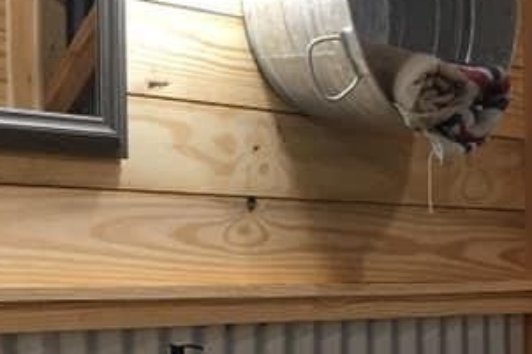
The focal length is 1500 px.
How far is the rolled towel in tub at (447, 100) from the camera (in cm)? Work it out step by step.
Opposite edges: (370, 71), (510, 99)
Real size ≈ 21.3 cm
Size in the image = sqrt((510 - 370)^2 + (99 - 71)^2) = 143 px
Distance from the camera = focal length * real size / size in the image = 1500 * 21.3 / 143 = 223.4 cm
